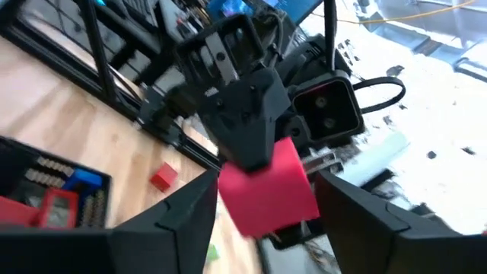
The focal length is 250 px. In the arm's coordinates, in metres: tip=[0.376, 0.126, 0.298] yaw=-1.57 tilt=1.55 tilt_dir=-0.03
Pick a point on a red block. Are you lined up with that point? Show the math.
Red block: pixel (268, 196)
Spot straight below the gripper: (267, 180)
Gap right in the image ≈ 0.002 m
Gap up in the image ≈ -0.008 m
Image right, in the arm's axes = (cos(yaw), sin(yaw)) = (cos(-1.57), sin(-1.57)) = (0.001, -1.000)
Image up, in the arm's axes = (-sin(yaw), cos(yaw)) = (1.000, 0.001)
Move = gap right * image right + gap up * image up = 0.002 * (0.001, -1.000) + (-0.008) * (1.000, 0.001) = (-0.008, -0.002) m
Goal = tip + move = (0.376, 0.126) + (-0.008, -0.002) = (0.368, 0.124) m
Distance to move = sqrt((-0.008)^2 + (-0.002)^2) = 0.008 m
Lined up (within 0.02 m)? 0.008 < 0.02, so yes
